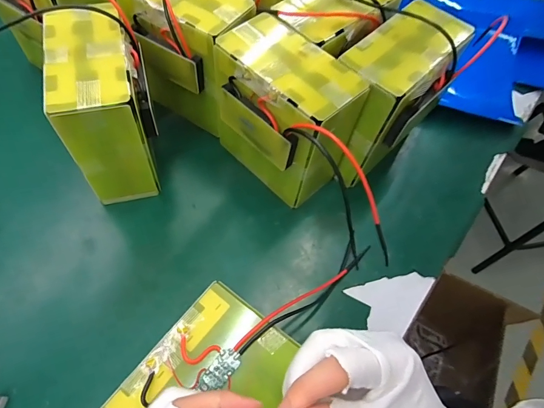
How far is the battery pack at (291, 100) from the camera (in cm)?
38.4
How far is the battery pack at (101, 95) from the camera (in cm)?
38.4
